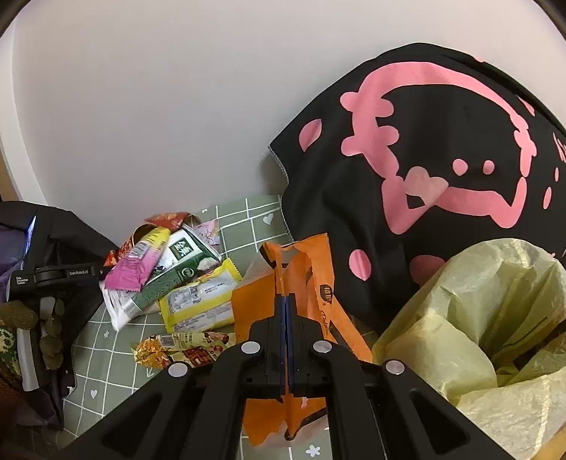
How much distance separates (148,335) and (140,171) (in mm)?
243

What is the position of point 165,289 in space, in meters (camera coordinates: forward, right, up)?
(0.252, -0.144, -0.071)

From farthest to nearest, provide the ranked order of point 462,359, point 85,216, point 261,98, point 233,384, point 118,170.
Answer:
point 85,216 → point 118,170 → point 261,98 → point 462,359 → point 233,384

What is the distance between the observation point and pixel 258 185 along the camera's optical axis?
342 millimetres

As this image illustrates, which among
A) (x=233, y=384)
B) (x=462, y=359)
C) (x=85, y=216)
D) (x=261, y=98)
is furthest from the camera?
(x=85, y=216)

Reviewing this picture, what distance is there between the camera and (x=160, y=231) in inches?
11.07

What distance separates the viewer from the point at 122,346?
239 millimetres

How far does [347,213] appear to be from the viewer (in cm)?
25.3

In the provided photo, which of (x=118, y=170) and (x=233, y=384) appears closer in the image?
(x=233, y=384)

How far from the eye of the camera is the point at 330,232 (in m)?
0.26

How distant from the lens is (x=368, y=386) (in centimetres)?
6.1

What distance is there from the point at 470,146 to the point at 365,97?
0.440ft

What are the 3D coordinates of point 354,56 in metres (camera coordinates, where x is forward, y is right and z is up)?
(0.228, 0.092, 0.226)

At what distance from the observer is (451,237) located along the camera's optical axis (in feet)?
0.79

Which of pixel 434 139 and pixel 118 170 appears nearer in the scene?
pixel 434 139

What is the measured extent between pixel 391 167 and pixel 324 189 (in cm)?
8.8

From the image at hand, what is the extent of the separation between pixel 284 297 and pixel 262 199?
0.791ft

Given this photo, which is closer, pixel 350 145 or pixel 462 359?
pixel 462 359

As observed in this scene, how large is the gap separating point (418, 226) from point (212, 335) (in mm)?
277

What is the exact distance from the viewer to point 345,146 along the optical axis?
249 mm

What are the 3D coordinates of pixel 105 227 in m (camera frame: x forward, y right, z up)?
(0.361, -0.350, 0.010)

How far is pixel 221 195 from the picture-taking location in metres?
0.35

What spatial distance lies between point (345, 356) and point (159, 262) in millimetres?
259
